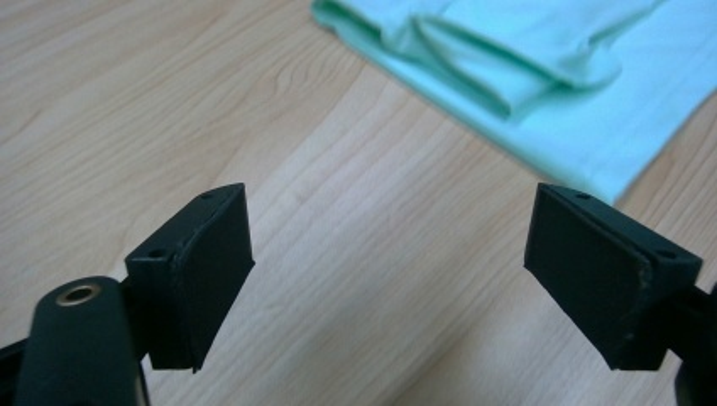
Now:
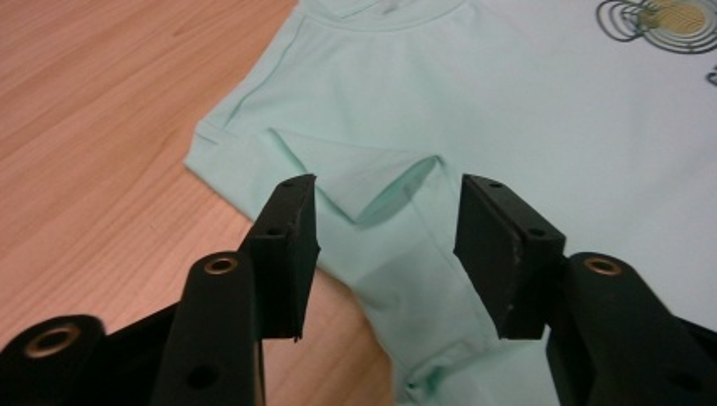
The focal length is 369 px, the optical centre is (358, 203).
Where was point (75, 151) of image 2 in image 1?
[138, 22]
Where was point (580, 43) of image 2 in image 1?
out of view
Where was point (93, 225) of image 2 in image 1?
[153, 69]
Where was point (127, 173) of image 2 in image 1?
[182, 37]
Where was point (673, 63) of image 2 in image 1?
out of view
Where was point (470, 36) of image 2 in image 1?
out of view
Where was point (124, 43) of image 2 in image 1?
out of view
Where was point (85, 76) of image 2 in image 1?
out of view
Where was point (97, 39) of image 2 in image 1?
out of view
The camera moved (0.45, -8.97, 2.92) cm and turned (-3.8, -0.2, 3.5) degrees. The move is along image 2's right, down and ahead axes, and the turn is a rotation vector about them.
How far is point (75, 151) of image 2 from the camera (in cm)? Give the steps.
In image 1: (138, 22)
Lens distortion: small
Without the rotation = (138, 22) rotated by (3.8, 0.2, -3.5) degrees = (120, 5)
Parallax in y = 5 − 151 = -146 px
Pixels from centre = 5 − 203 = -198 px
Depth = (focal length × move down − pixels from centre × move ahead) ÷ parallax = (369 × (-8.97) − (-198) × 2.92) ÷ (-146) = (-3309.93 − (-578.16)) ÷ (-146) = -2731.77 ÷ (-146) = 18.7 cm
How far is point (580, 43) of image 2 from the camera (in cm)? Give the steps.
In image 1: out of view, so can't triangulate
Depth by eye ≈ 19.2 cm
